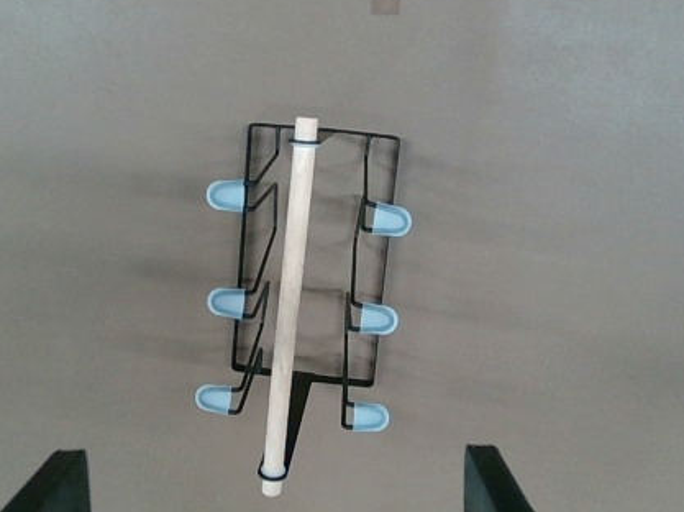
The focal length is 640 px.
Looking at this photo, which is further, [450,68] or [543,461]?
[543,461]

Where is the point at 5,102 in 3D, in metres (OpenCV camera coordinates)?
(-0.302, -0.138, 0.551)

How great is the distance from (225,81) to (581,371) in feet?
1.334

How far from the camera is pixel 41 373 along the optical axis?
2.010ft

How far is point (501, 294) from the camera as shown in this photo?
0.569 meters

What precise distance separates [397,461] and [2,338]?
1.304ft

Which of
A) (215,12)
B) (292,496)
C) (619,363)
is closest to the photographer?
(215,12)

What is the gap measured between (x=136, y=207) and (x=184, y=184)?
0.050 metres

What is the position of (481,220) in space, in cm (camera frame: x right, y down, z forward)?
(12.0, -3.1, 55.4)

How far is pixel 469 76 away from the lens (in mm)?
525

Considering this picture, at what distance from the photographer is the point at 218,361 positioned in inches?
23.61

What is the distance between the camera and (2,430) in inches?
24.78

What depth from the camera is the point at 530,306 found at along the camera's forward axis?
0.570 m

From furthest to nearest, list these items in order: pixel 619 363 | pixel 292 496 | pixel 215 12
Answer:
pixel 292 496 > pixel 619 363 > pixel 215 12

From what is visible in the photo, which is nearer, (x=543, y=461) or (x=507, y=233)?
(x=507, y=233)

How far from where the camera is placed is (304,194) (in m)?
0.382

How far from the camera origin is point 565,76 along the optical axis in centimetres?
52.1

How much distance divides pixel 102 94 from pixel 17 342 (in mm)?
255

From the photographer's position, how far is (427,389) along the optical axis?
594mm

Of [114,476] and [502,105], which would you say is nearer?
[502,105]

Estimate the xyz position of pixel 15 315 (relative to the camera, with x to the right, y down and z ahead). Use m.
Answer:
(-0.313, 0.057, 0.600)

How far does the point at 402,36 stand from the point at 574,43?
14.0cm

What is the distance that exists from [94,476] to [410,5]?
537 mm
